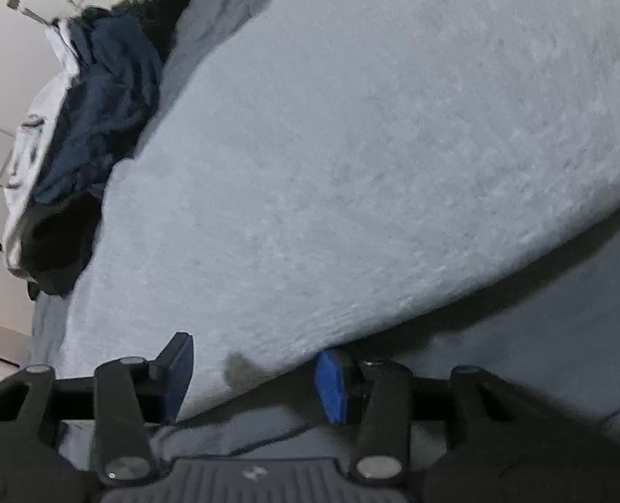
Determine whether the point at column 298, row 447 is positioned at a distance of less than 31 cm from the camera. yes
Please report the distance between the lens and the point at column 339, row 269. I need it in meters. approx. 0.159 m
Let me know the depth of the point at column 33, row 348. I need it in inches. approx. 21.4 in
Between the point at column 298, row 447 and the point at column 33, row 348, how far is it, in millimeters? approx. 574 mm
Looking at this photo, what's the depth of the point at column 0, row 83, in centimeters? approx. 173.2 cm
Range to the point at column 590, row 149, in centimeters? approx. 10.2 cm
